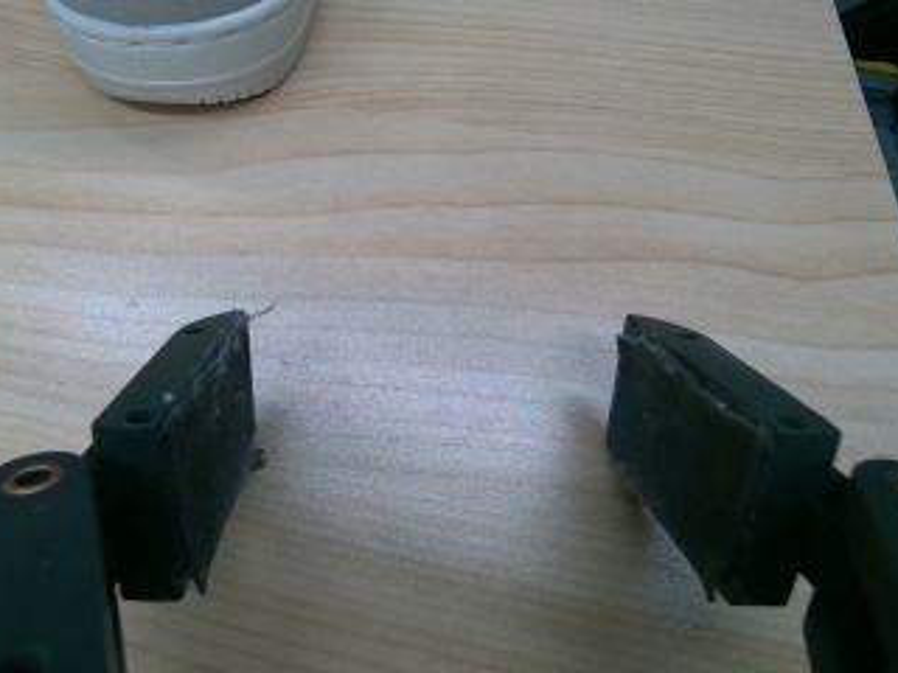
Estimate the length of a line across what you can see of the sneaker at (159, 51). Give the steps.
True span ≈ 5.0 cm
Opposite edges: (71, 51), (298, 51)
Span in pixels = 298 − 71 = 227 px
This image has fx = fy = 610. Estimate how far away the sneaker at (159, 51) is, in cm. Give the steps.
Distance from the camera = focal length × true span ÷ span in pixels = 610 × 5.0 ÷ 227 = 13.4 cm
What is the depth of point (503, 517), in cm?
10.0
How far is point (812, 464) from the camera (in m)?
0.061
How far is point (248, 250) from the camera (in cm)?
12.5
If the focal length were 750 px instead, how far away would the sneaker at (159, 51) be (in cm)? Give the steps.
Distance from the camera = focal length × true span ÷ span in pixels = 750 × 5.0 ÷ 227 = 16.5 cm
